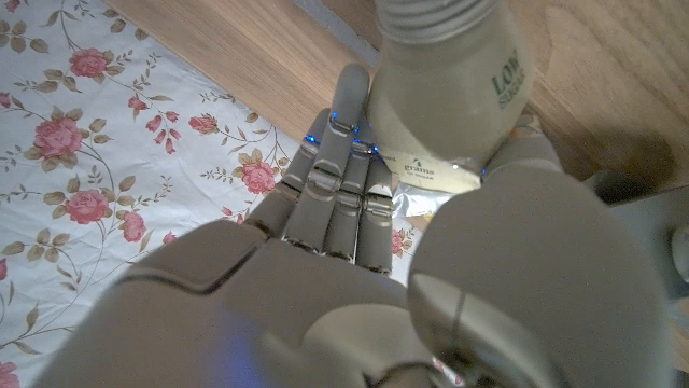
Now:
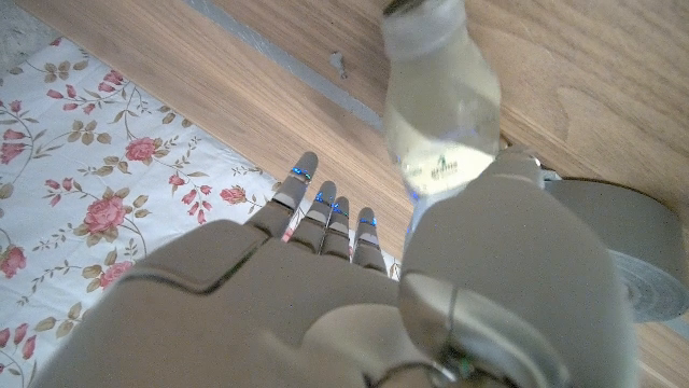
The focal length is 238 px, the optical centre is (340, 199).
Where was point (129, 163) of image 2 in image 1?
[77, 79]
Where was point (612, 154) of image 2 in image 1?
[586, 91]
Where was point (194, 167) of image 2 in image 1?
[156, 90]
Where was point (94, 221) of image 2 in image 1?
[46, 144]
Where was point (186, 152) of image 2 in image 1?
[145, 71]
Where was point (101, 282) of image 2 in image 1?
[67, 210]
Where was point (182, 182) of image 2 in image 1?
[144, 106]
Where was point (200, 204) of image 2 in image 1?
[167, 132]
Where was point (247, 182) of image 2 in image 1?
[218, 111]
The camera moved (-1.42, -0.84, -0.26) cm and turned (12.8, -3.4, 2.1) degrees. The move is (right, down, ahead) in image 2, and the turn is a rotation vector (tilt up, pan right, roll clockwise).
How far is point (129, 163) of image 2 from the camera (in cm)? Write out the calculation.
Same point in image 1: (77, 79)
Lens distortion: small, but non-square pixels can throw off triangulation
Depth: about 41.4 cm
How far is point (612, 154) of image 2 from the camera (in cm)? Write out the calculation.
Same point in image 1: (586, 91)
Lens distortion: small, but non-square pixels can throw off triangulation
Depth: about 16.0 cm
